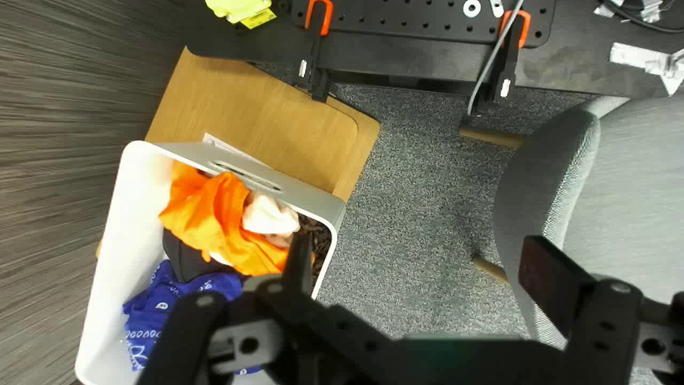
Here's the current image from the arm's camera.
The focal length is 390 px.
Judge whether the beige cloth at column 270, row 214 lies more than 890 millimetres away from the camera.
No.
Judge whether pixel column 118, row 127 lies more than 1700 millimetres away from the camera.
No.
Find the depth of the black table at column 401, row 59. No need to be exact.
482 millimetres.
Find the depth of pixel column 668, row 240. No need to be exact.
732 millimetres.
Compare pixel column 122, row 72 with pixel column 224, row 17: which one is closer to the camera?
Pixel column 224, row 17.
